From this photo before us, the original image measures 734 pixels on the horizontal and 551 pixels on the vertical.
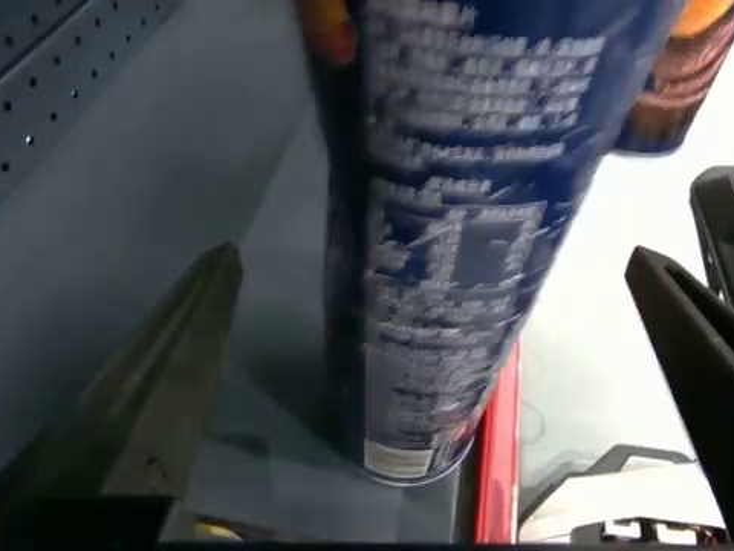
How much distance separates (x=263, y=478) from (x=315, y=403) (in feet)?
0.127

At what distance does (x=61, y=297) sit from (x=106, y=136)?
139 millimetres

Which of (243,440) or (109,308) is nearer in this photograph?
(243,440)

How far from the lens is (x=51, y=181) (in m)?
0.338

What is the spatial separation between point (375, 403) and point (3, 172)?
0.987 ft

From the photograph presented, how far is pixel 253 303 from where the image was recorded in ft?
0.892

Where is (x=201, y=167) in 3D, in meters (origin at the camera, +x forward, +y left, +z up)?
(0.342, 0.109, 0.071)

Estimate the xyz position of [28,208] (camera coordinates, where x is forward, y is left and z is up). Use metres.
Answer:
(0.323, 0.207, 0.040)

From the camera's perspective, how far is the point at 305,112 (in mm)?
375

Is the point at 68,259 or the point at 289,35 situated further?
the point at 289,35

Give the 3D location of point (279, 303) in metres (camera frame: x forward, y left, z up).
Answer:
(0.271, 0.046, -0.015)

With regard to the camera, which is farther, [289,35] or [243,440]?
[289,35]

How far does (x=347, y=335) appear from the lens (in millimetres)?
146

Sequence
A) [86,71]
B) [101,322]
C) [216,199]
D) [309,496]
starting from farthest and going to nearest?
[86,71], [216,199], [101,322], [309,496]

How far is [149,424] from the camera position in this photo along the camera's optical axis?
8.1 cm

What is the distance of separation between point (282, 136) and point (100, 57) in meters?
0.162

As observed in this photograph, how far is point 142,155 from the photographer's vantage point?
352 millimetres

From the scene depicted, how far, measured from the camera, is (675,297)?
10.1cm

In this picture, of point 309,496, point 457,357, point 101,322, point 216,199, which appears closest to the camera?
point 457,357

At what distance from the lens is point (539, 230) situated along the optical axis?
4.05 inches

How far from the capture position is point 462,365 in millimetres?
140

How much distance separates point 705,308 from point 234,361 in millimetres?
206

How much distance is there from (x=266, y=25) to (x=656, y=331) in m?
0.447
